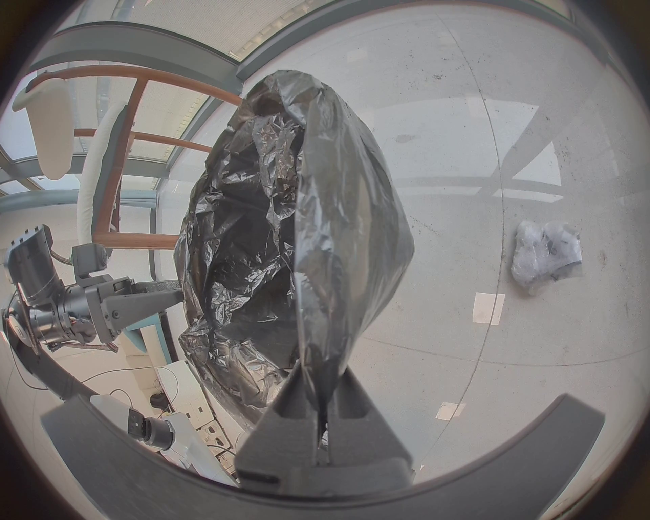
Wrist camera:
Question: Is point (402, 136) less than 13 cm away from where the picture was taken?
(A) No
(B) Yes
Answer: (A) No

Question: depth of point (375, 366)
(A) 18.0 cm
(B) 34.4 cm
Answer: (B) 34.4 cm

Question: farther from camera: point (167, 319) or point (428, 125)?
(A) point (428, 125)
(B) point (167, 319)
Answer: (B) point (167, 319)

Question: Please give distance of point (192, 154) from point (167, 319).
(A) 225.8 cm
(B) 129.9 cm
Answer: (A) 225.8 cm

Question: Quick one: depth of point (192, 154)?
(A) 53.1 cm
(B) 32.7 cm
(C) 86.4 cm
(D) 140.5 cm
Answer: (C) 86.4 cm

